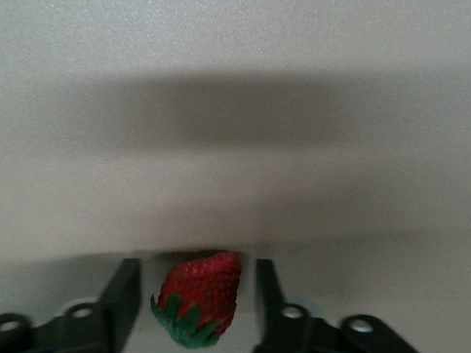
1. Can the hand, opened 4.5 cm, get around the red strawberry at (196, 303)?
Yes.
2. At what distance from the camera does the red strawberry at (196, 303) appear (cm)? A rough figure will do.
Approximately 14 cm.
